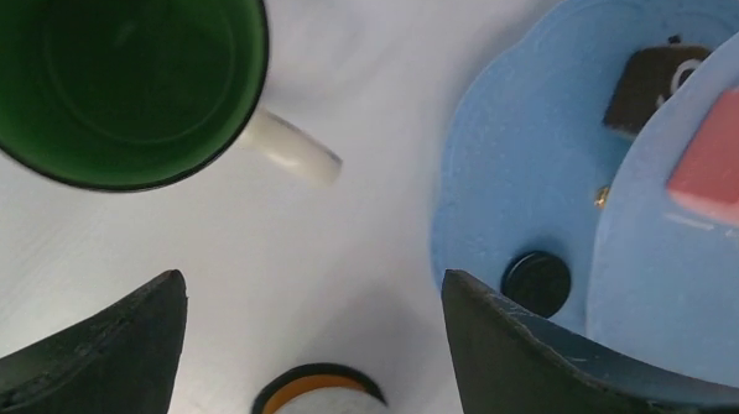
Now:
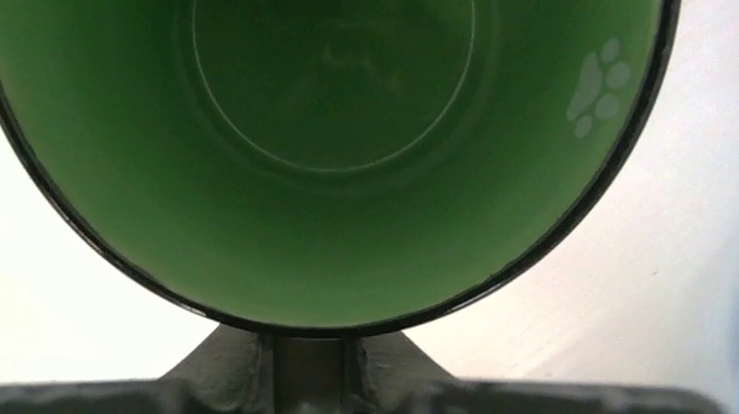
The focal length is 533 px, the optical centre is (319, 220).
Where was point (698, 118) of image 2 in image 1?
[378, 100]
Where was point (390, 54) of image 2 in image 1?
[180, 78]
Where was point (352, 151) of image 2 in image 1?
[165, 141]
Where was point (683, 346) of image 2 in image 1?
[406, 244]
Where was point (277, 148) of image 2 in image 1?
[115, 145]
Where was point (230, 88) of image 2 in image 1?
[77, 109]
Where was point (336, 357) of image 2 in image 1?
on the gripper
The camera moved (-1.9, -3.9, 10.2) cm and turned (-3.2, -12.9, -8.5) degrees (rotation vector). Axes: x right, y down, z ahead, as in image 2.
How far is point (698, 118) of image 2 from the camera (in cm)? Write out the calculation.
Match in image 1: (378, 100)
Lens distortion: small
Without the rotation = (378, 100) rotated by (3.2, 12.9, 8.5) degrees = (527, 81)
Shift in x = 527 - 698 = -171 px
Pixels from centre = 527 - 319 = 208 px
Depth = (focal length * move right - pixels from centre * move ahead) / shift = (533 * (-1.9) - 208 * 10.2) / (-171) = (-1012.7 - 2121.6) / (-171) = -3134.3 / (-171) = 18.3 cm
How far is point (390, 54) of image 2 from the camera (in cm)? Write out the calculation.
Match in image 1: (180, 78)
Lens distortion: small
Without the rotation = (180, 78) rotated by (3.2, 12.9, 8.5) degrees = (326, 40)
Shift in x = 326 - 390 = -64 px
Pixels from centre = 326 - 319 = 7 px
Depth = (focal length * move right - pixels from centre * move ahead) / shift = (533 * (-1.9) - 7 * 10.2) / (-64) = (-1012.7 - 71.4) / (-64) = -1084.1 / (-64) = 16.9 cm
